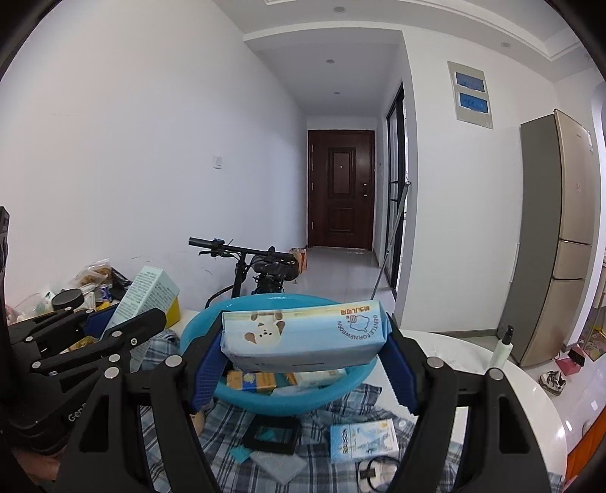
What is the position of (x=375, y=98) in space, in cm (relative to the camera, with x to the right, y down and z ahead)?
(104.9, -219.9, 265.6)

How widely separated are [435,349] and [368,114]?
4.032 metres

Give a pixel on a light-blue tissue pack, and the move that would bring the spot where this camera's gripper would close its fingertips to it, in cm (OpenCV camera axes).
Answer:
(303, 334), offset (-0.1, -0.3, -3.6)

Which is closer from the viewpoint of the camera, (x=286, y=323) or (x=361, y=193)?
(x=286, y=323)

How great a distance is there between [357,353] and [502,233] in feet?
6.096

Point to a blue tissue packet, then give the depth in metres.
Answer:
(361,440), 0.223 metres

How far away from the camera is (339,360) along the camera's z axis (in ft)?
0.316

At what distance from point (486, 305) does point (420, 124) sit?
4.782 ft

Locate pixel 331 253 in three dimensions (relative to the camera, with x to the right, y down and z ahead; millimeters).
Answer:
(511, 6, 4014)

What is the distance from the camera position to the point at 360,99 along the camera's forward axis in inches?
108.81

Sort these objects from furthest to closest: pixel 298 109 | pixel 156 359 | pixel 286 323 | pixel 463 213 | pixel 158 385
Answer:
pixel 298 109, pixel 463 213, pixel 156 359, pixel 286 323, pixel 158 385

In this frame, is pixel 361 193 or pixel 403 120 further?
pixel 361 193

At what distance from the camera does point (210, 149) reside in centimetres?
123.4

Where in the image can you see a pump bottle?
[503,347]

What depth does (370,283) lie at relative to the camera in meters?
2.754

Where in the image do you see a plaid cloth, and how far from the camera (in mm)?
(341,409), 317 mm

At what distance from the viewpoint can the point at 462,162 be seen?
120.8cm

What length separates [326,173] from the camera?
4.019 meters

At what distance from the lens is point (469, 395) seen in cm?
5.4

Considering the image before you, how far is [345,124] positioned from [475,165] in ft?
9.907

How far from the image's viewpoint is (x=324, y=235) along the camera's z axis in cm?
433.3
